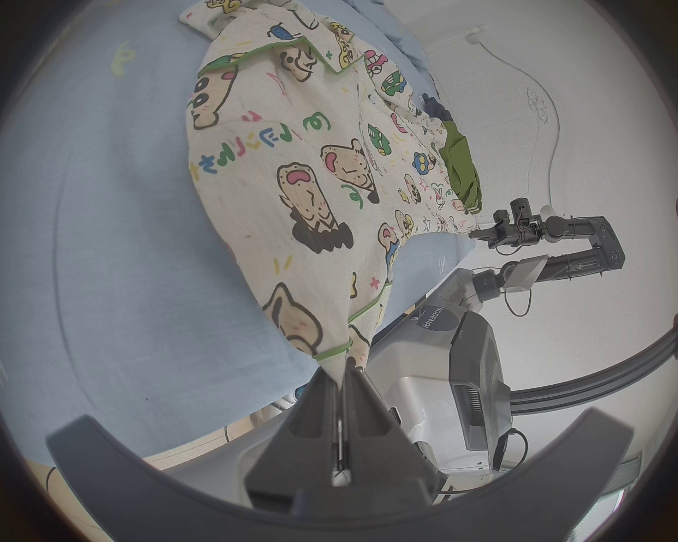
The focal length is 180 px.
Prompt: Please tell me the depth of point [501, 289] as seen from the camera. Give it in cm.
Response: It's roughly 39.3 cm from the lens.

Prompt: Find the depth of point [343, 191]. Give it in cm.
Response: Depth: 12.7 cm.

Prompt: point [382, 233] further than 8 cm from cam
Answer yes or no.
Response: yes

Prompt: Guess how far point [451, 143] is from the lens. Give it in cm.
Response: Roughly 42.4 cm from the viewpoint.

